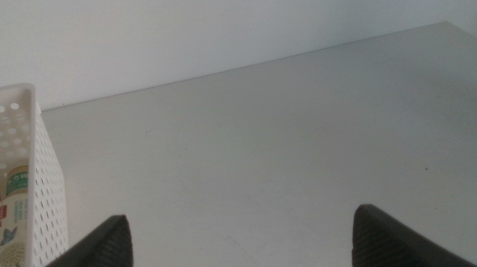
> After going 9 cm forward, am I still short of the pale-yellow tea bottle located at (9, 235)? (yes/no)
Yes
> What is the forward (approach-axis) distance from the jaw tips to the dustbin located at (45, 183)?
23.2 cm
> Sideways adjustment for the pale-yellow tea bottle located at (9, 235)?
Left 23.0 cm
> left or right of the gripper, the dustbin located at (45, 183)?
Left
